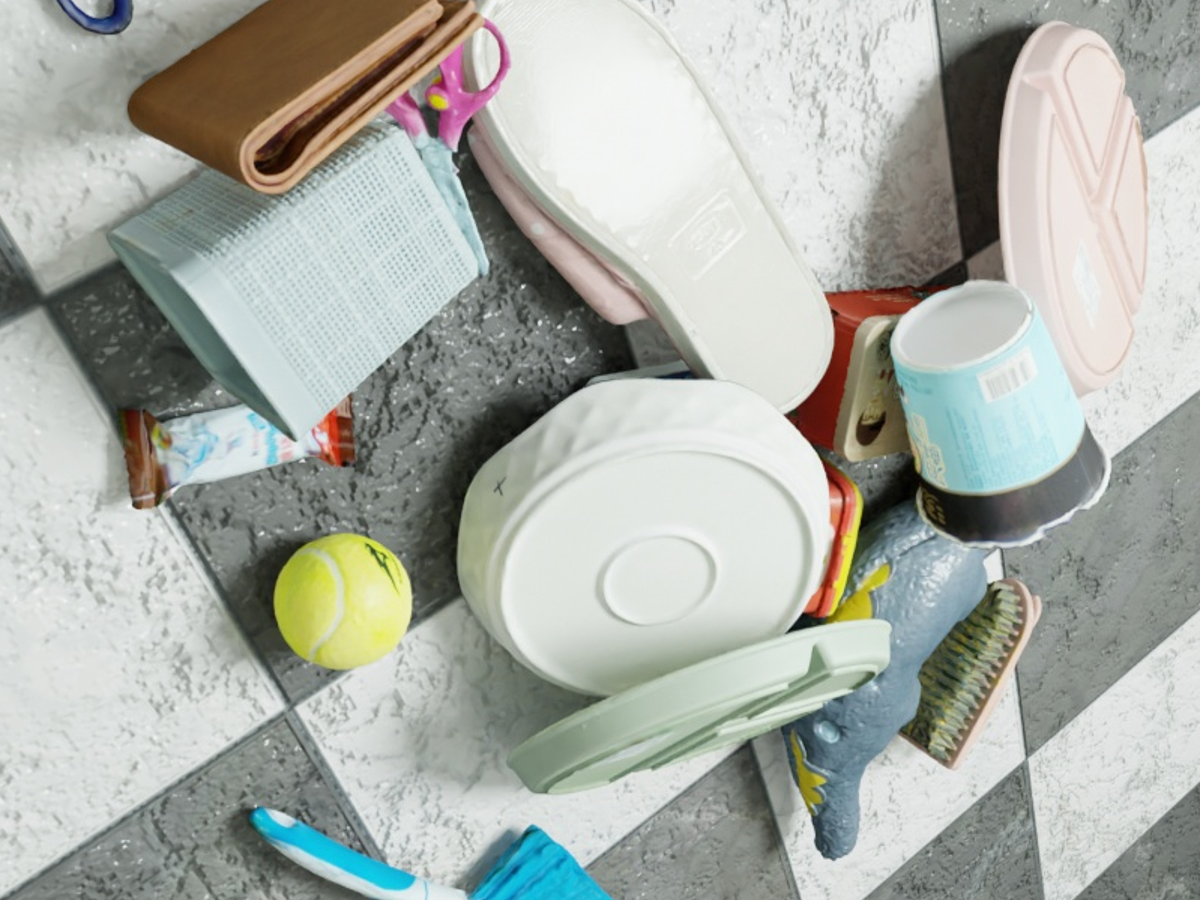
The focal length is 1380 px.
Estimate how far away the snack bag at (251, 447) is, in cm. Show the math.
Edge pixels: (124, 459), (355, 450)
Physical size parallel to the image plane ≈ 10.5 cm
Size in pixels = sqrt((355 - 124)^2 + (459 - 450)^2) = 231 px
Depth = focal length * physical size / size in pixels = 1380 * 10.5 / 231 = 62.7 cm
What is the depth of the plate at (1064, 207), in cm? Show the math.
Edge pixels: (1076, 26), (1076, 392)
Physical size parallel to the image plane ≈ 22.3 cm
Size in pixels = 392 - 26 = 366 px
Depth = focal length * physical size / size in pixels = 1380 * 22.3 / 366 = 84.1 cm
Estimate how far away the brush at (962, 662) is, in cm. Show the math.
Edge pixels: (1016, 580), (922, 752)
Physical size parallel to the image plane ≈ 14.5 cm
Size in pixels = sqrt((1016 - 922)^2 + (752 - 580)^2) = 196 px
Depth = focal length * physical size / size in pixels = 1380 * 14.5 / 196 = 102.1 cm
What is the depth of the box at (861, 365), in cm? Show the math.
Edge pixels: (885, 288), (849, 462)
Physical size parallel to the image plane ≈ 10.9 cm
Size in pixels = sqrt((885 - 849)^2 + (462 - 288)^2) = 178 px
Depth = focal length * physical size / size in pixels = 1380 * 10.9 / 178 = 84.5 cm
